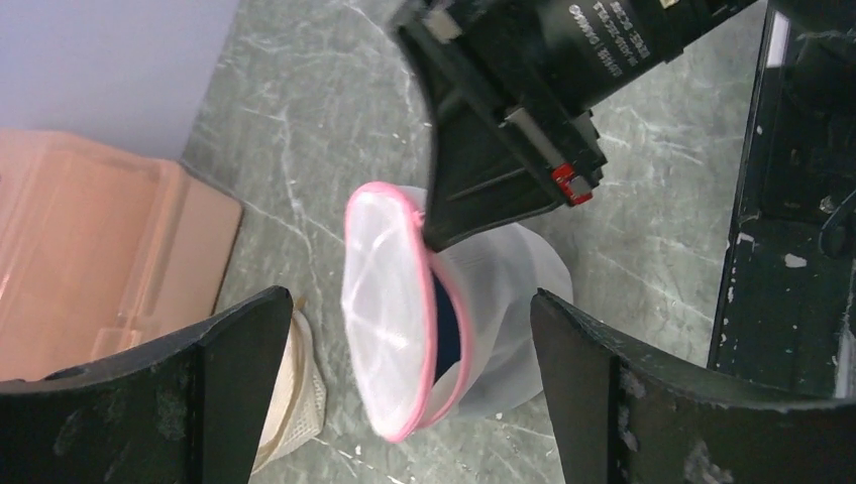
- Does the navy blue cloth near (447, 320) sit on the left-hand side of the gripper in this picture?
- no
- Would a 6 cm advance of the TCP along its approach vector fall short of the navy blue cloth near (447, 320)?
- no
